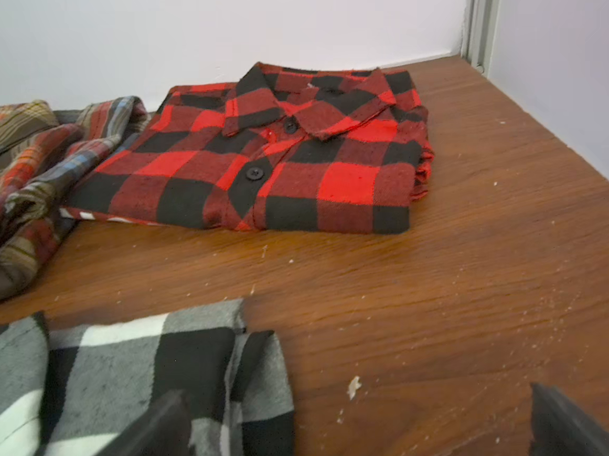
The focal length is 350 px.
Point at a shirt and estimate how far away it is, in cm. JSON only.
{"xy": [286, 150], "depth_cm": 32.6}
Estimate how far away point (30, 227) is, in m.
0.272
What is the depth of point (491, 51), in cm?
46.8
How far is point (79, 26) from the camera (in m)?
0.380
